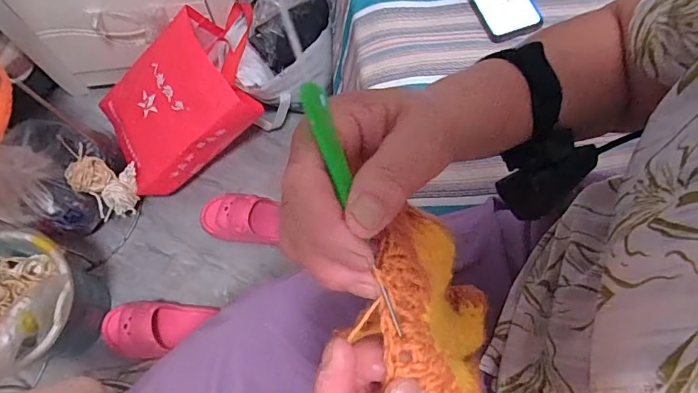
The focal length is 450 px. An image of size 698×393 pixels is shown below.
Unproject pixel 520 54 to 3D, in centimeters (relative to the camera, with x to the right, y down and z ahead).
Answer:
(10.7, -8.9, 28.0)

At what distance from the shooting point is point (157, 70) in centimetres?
96.3

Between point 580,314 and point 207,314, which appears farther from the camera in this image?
point 207,314

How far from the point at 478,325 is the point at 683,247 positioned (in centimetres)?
15.1

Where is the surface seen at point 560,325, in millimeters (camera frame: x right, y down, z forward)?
(164, 100, 346)

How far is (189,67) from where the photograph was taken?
91.1 cm

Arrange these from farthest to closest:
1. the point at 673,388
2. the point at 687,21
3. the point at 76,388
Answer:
the point at 76,388, the point at 687,21, the point at 673,388

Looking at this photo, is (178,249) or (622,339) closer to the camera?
(622,339)

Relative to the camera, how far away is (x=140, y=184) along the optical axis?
100.7 cm

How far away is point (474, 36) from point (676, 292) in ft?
1.62

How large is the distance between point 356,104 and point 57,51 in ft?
3.84

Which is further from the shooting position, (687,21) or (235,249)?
(235,249)

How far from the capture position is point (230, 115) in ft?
2.99

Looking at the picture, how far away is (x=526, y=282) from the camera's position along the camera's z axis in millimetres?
383

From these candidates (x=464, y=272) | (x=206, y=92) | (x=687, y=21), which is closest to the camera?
(x=687, y=21)

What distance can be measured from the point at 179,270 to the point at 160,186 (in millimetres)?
199

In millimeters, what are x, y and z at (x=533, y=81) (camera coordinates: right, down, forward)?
(114, -71, 276)

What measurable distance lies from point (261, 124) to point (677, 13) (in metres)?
0.98

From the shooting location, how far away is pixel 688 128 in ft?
0.81

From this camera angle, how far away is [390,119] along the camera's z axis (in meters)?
0.20

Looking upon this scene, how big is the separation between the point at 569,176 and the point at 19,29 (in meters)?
1.20

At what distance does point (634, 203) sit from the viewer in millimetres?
250

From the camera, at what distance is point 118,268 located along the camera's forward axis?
1034 mm
